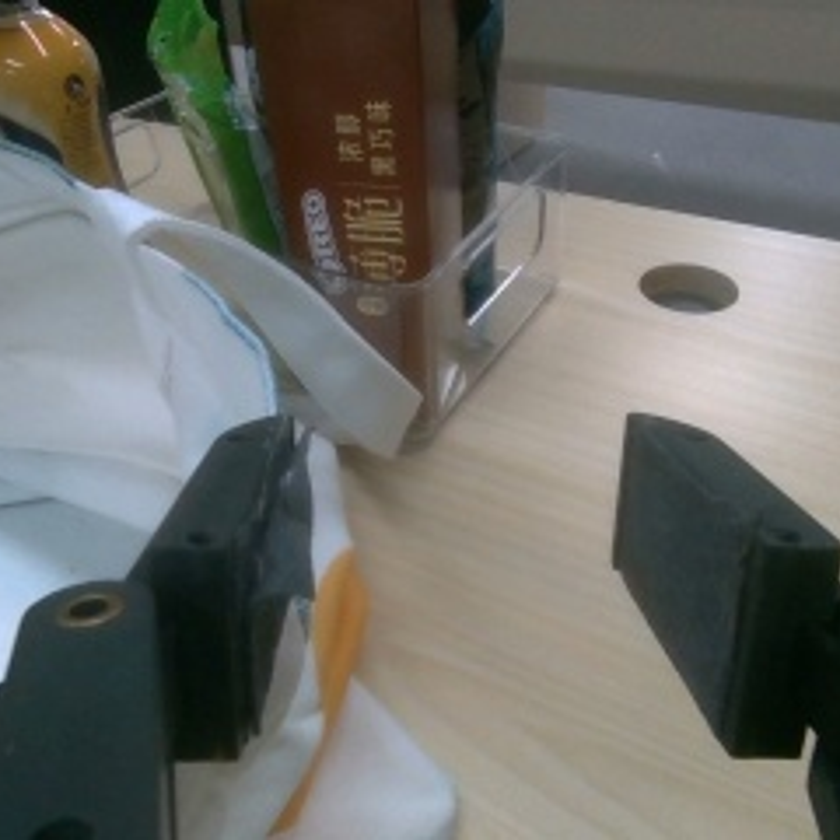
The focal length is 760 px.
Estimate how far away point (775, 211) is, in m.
1.755
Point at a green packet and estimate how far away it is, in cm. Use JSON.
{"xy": [218, 124], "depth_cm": 26.3}
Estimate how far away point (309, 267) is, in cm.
28.4
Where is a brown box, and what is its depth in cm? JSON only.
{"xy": [358, 57], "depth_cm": 22.7}
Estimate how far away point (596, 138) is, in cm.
214.3
